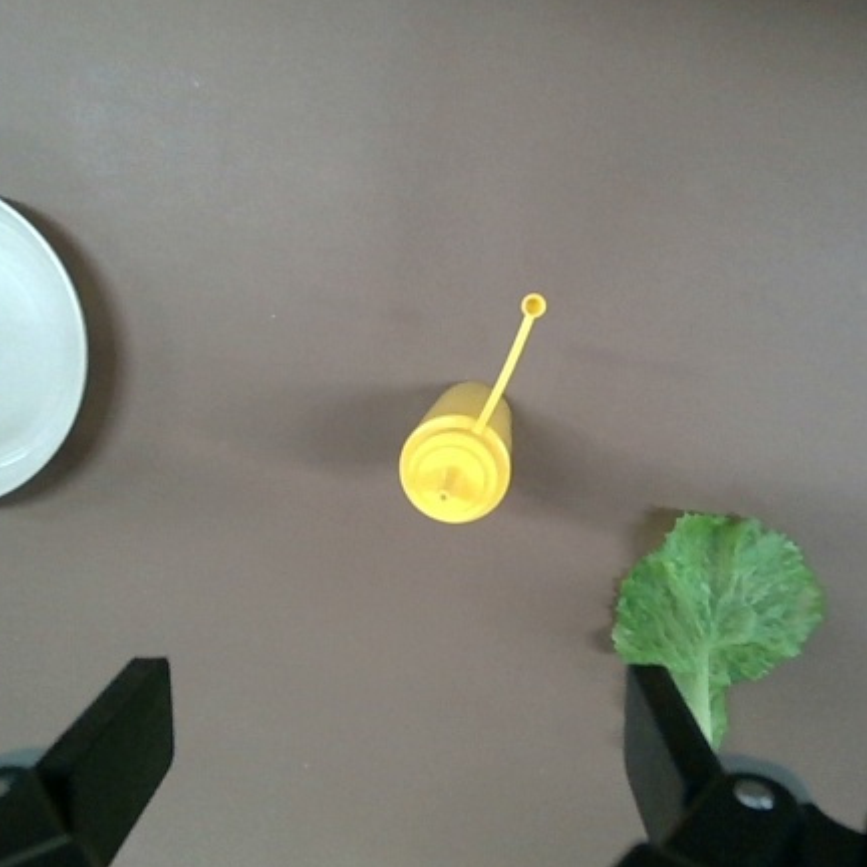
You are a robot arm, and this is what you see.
which way does the ruffled green lettuce leaf need to move to get to the yellow squeeze bottle? left or right?
[A] right
[B] left
Answer: [B]
To drag the yellow squeeze bottle across to the ruffled green lettuce leaf, does it go up or down in the image?
[A] down
[B] up
Answer: [A]
If the gripper moves 2.7 inches forward, will its fingertips overshoot the yellow squeeze bottle?
[A] Yes
[B] No
Answer: [B]
Moving the gripper 20 inches ahead, are its fingertips carried past the ruffled green lettuce leaf?
[A] Yes
[B] No
Answer: [A]
